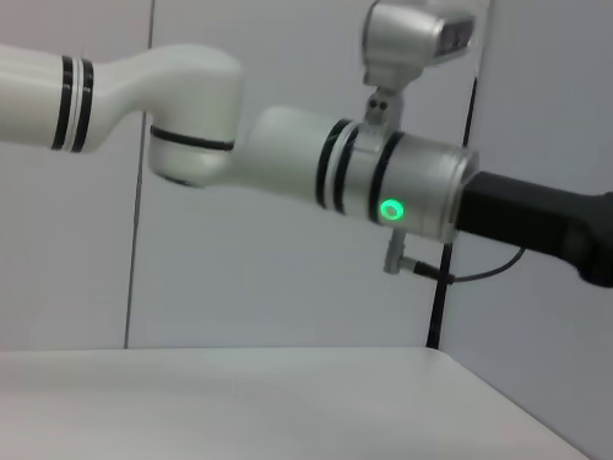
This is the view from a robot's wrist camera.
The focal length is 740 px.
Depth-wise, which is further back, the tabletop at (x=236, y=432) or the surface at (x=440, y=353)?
The surface at (x=440, y=353).

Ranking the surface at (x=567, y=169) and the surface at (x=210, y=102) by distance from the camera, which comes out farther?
The surface at (x=567, y=169).

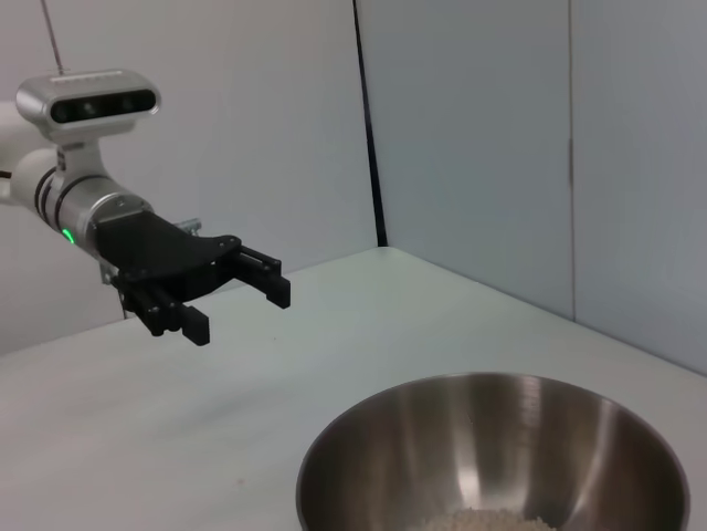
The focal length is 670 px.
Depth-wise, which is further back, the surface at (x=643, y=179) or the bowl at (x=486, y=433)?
The surface at (x=643, y=179).

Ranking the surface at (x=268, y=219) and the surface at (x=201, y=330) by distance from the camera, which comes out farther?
The surface at (x=268, y=219).

